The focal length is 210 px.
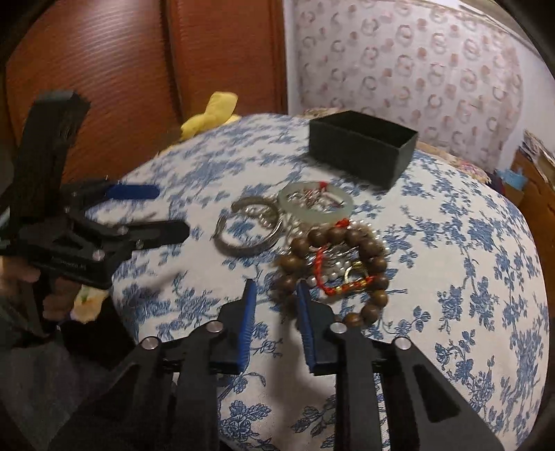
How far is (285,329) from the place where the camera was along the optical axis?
0.130m

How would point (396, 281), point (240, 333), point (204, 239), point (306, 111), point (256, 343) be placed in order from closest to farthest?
1. point (240, 333)
2. point (256, 343)
3. point (396, 281)
4. point (204, 239)
5. point (306, 111)

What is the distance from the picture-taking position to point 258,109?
1.123 m

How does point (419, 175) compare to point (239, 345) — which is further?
point (419, 175)

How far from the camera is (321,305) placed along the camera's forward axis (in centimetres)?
9.2

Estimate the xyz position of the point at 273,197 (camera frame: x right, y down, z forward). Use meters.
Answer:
(-0.003, -0.040, 0.229)

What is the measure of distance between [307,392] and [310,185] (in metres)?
0.191

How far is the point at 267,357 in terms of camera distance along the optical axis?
0.384 ft

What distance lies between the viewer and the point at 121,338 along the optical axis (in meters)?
0.123

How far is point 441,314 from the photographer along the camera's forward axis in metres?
0.121

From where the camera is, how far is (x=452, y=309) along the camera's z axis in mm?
121

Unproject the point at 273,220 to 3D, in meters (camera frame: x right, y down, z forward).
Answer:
(-0.002, -0.012, 0.198)

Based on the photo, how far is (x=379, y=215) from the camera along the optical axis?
20.2 centimetres

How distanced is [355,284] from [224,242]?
0.368 ft

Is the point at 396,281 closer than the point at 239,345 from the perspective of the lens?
No

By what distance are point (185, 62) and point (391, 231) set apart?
0.967 m

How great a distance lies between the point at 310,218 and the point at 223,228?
8.2cm
